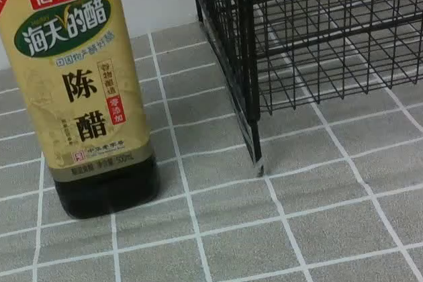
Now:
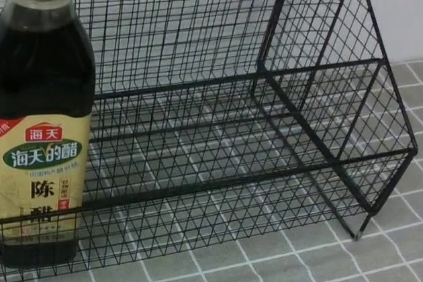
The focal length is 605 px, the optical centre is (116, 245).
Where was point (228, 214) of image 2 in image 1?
out of view
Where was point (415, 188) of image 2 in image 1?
out of view
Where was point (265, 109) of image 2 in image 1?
out of view
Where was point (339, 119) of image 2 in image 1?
out of view
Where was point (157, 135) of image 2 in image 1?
out of view
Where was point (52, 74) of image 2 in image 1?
out of view
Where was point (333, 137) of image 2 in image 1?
out of view
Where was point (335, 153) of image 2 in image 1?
out of view
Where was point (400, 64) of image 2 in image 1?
out of view
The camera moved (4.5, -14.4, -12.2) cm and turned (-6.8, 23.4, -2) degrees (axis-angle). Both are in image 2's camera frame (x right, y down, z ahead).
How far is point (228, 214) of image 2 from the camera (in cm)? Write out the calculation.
In image 1: out of view, so can't triangulate
Estimated depth ≈ 58.0 cm
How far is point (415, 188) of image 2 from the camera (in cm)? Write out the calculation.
In image 1: out of view, so can't triangulate
Estimated depth ≈ 63.3 cm
